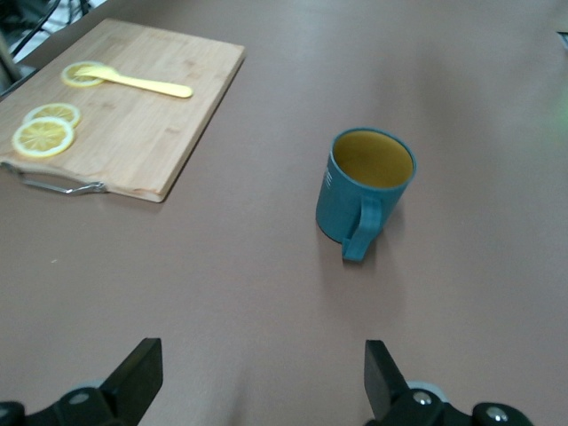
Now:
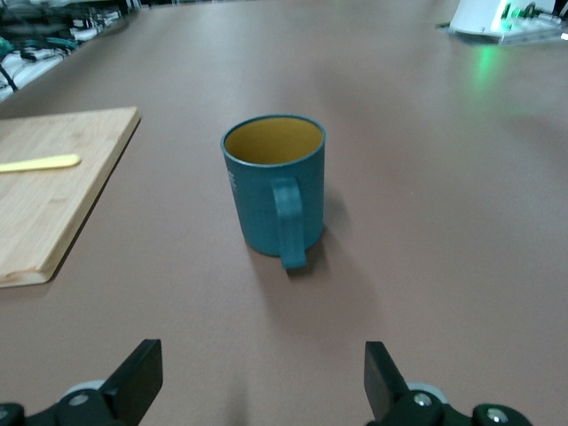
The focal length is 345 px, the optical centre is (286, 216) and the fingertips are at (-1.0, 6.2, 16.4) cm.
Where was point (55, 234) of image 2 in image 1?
[170, 164]
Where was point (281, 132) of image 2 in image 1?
[380, 151]
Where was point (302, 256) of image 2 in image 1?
[361, 255]
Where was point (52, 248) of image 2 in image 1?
[168, 177]
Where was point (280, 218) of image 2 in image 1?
[360, 227]
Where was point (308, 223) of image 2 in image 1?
[376, 232]
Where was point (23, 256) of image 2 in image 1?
[146, 176]
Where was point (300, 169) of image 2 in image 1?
[386, 195]
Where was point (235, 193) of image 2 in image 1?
[326, 188]
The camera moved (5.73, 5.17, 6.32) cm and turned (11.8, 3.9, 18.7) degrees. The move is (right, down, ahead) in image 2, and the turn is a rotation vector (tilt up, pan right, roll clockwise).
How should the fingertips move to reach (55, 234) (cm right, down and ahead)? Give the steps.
Same point in image 1: (170, 164)
Lens distortion: small
Corrected for the turn = (170, 164) rotated by (-11.8, -3.9, -18.7) degrees = (144, 279)
Parallax in x = 144 - 55 = 89 px
Pixels from centre = 144 - 286 = -142 px
Depth = (focal length * move right - pixels from centre * move ahead) / parallax = (345 * 5.73 - (-142) * 6.32) / 89 = (1976.85 - (-897.44)) / 89 = 2874.29 / 89 = 32.3 cm
Right of the camera ≈ -21.9 cm
Down from the camera ≈ 1.7 cm
From the fingertips = (right, down, depth) - fingertips = (-21.9, 1.7, 32.3) - (-1.0, 6.2, 16.4) = (-20.9, -4.5, 15.9) cm
Would the fingertips close on that exact spot? no
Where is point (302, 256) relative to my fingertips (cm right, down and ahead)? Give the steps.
Same point in image 1: (361, 255)
Lens distortion: small
Corrected for the turn = (361, 255) rotated by (-11.8, -3.9, -18.7) degrees = (360, 304)
Parallax in x = 360 - 302 = 58 px
Pixels from centre = 360 - 286 = 74 px
Depth = (focal length * move right - pixels from centre * move ahead) / parallax = (345 * 5.73 - 74 * 6.32) / 58 = (1976.85 - 467.68) / 58 = 1509.17 / 58 = 26.0 cm
Right of the camera = (x - centre x) * depth / focal length = (302 - 286) * 26.0 / 345 = 1.2 cm
Down from the camera = (y - centre y) * depth / focal length = (256 - 216) * 26.0 / 345 = 3.0 cm
From the fingertips = (right, down, depth) - fingertips = (1.2, 3.0, 26.0) - (-1.0, 6.2, 16.4) = (2.2, -3.2, 9.6) cm
Would the fingertips close on that exact spot? no
